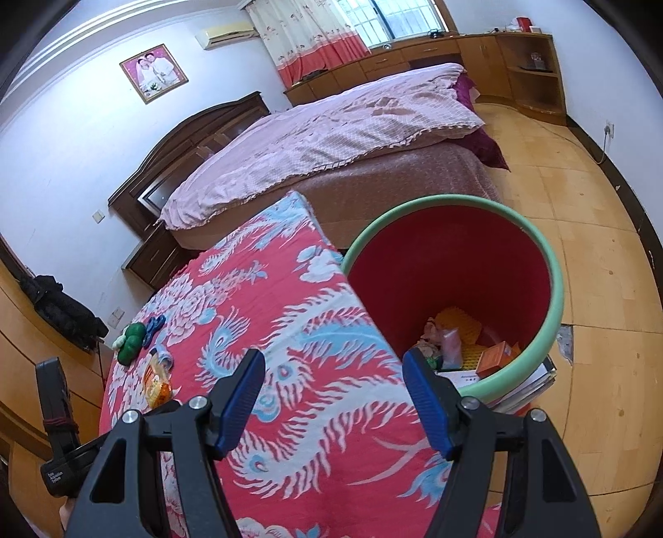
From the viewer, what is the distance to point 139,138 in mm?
1448

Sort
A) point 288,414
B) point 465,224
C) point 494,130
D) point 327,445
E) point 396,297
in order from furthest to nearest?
point 494,130 > point 396,297 > point 465,224 > point 288,414 > point 327,445

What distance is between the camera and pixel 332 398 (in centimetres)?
16.7

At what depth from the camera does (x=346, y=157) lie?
2.215 ft

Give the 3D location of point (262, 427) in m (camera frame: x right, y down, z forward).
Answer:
(-0.055, 0.110, 0.174)

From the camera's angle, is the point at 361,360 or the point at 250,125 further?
the point at 250,125

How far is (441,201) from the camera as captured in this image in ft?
0.91

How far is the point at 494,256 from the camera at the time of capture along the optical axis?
27.5 centimetres

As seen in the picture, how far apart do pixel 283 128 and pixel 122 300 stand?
1.86 meters

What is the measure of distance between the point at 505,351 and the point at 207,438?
14.09 inches

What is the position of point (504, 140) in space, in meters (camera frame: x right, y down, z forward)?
(1.157, -0.997, 1.207)

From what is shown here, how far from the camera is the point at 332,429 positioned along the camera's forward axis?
15.1 cm

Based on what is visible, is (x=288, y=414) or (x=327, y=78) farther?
(x=327, y=78)

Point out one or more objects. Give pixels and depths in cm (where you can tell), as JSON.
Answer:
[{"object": "red bin", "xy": [557, 298]}, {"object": "bed", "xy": [332, 137], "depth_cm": 72.3}]

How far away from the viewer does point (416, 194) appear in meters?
0.62

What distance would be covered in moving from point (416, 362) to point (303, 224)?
11.00 inches

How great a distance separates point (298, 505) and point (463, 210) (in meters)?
0.33

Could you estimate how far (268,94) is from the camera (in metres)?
2.48
